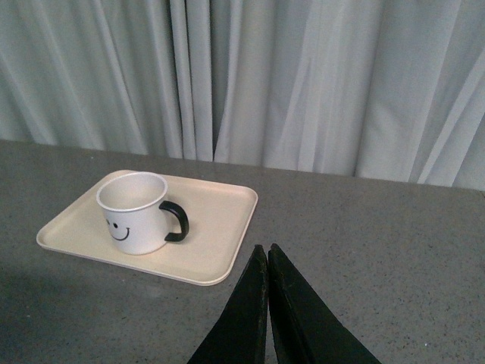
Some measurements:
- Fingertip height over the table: 237 millimetres.
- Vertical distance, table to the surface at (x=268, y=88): 170 millimetres.
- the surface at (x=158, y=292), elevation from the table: 0 millimetres.
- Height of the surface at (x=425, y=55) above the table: 237 millimetres.
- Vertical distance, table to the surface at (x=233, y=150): 30 millimetres.
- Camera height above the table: 309 millimetres.
